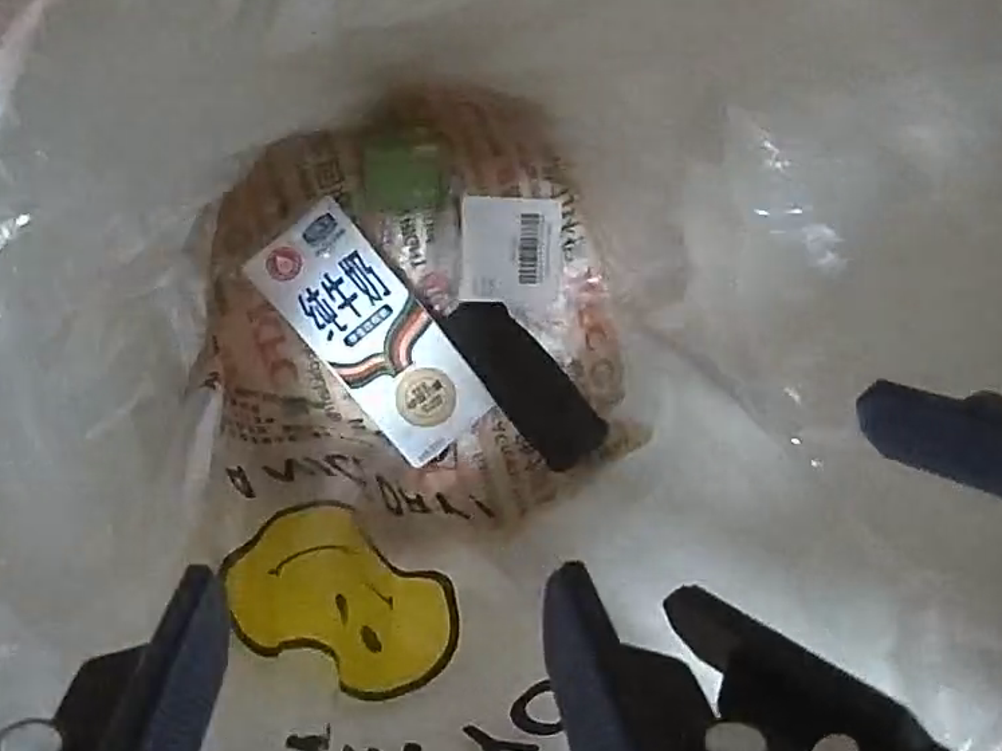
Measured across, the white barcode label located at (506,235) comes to 4.0 cm.
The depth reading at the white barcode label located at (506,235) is 32.2 cm.
